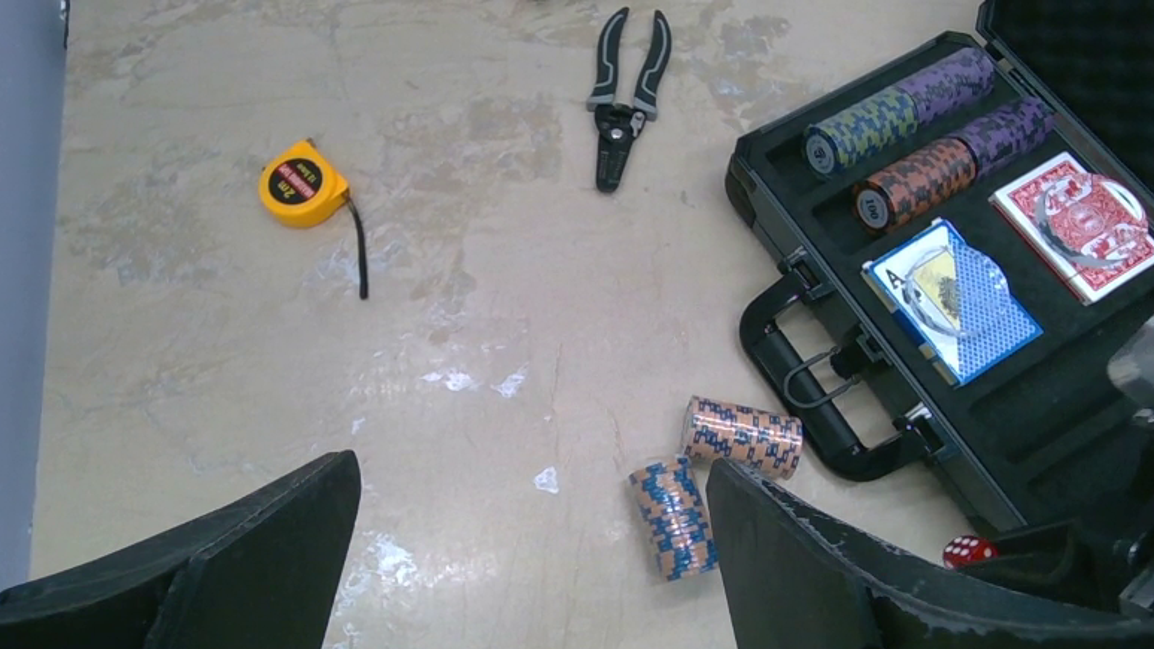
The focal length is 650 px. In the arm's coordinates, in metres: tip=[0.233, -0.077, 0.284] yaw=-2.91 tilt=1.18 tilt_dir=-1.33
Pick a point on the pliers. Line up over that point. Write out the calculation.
Pliers: pixel (619, 118)
Going straight down, the gripper lands at: (560, 546)
Gap right in the image ≈ 0.046 m
Gap up in the image ≈ 0.321 m
Image right, in the arm's axes = (cos(yaw), sin(yaw)) = (cos(-2.91), sin(-2.91)) = (-0.973, -0.230)
Image up, in the arm's axes = (-sin(yaw), cos(yaw)) = (0.230, -0.973)
Move = gap right × image right + gap up × image up = 0.046 × (-0.973, -0.230) + 0.321 × (0.230, -0.973) = (0.029, -0.323) m
Goal = tip + move = (0.233, -0.077) + (0.029, -0.323) = (0.262, -0.400) m
Length of the move = √(0.029² + (-0.323)²) = 0.324 m
Lined up to begin with (within 0.02 m)? 0.324 ≥ 0.02, so no
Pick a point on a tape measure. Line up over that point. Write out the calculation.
Tape measure: pixel (303, 187)
Going straight down, the gripper lands at: (560, 546)
Gap right in the image ≈ -0.189 m
Gap up in the image ≈ 0.252 m
Image right, in the arm's axes = (cos(yaw), sin(yaw)) = (cos(-2.91), sin(-2.91)) = (-0.973, -0.230)
Image up, in the arm's axes = (-sin(yaw), cos(yaw)) = (0.230, -0.973)
Move = gap right × image right + gap up × image up = -0.189 × (-0.973, -0.230) + 0.252 × (0.230, -0.973) = (0.242, -0.202) m
Goal = tip + move = (0.233, -0.077) + (0.242, -0.202) = (0.475, -0.279) m
Length of the move = √(0.242² + (-0.202)²) = 0.315 m
Lined up to begin with (within 0.02 m)? 0.315 ≥ 0.02, so no
